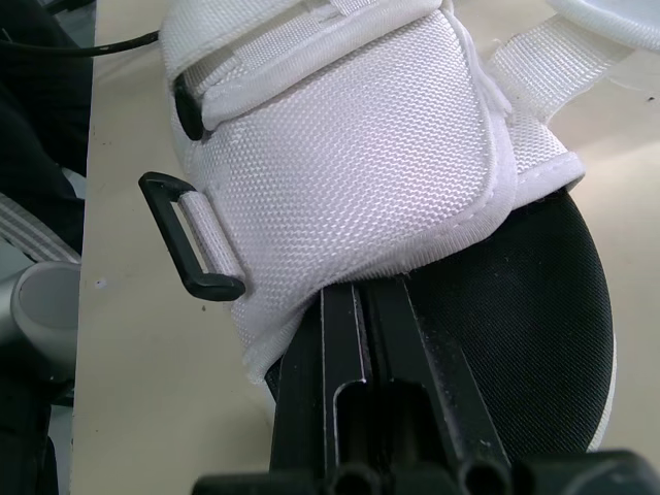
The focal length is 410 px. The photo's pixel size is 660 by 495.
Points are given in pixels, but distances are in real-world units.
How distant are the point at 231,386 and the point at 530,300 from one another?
0.295ft

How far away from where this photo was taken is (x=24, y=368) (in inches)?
11.32

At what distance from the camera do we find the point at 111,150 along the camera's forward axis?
0.190 meters

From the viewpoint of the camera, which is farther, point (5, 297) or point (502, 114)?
point (5, 297)

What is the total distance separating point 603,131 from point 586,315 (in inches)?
3.51

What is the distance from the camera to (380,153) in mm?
85

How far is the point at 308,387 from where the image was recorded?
0.204 feet

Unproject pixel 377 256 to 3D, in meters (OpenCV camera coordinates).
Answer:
(0.009, 0.001, 0.077)

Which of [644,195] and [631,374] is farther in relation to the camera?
[644,195]

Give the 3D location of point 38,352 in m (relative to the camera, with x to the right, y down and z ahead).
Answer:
(-0.212, 0.075, 0.287)

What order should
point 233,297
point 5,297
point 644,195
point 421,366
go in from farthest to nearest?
point 5,297 → point 644,195 → point 233,297 → point 421,366

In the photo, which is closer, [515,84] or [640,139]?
[515,84]

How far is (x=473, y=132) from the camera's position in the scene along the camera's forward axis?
8.8cm

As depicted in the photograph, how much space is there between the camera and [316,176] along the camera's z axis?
0.085 metres

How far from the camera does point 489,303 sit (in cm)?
9.4

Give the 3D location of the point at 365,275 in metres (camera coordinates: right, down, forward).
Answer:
(0.006, 0.005, 0.078)

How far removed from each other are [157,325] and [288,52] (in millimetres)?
102

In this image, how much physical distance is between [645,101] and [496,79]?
0.314ft

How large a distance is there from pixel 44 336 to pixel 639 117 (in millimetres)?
371

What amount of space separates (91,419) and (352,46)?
0.446ft

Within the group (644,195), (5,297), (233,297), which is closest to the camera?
(233,297)

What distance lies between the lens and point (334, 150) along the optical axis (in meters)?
0.086

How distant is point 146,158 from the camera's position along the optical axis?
183mm
